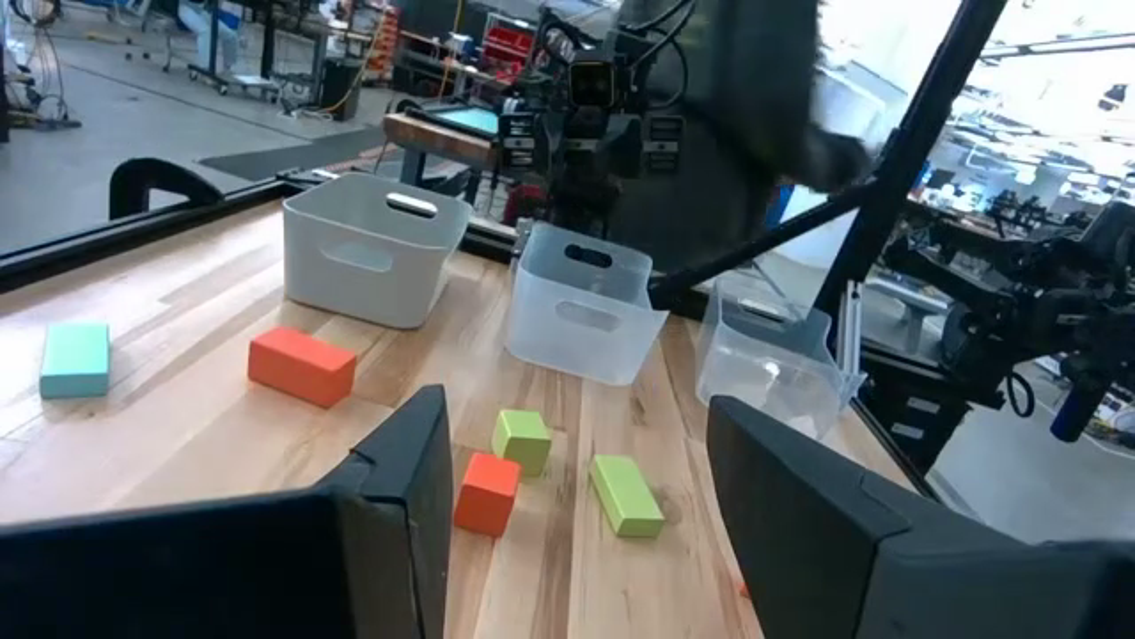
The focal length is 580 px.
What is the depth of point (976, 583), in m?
0.044
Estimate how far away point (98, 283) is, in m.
0.431
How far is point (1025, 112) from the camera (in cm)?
324.6
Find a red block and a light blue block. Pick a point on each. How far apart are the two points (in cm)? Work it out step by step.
Red block: pixel (297, 364), depth ~ 37.1 cm
Light blue block: pixel (77, 348), depth ~ 33.4 cm
Gap in the image plane ~ 11.4 cm
Depth gap = 37.1 - 33.4 = 3.7 cm
Distance = sqrt(gap in the image plane**2 + depth gap**2) = sqrt(11.4**2 + 3.7**2) = 12.0 cm
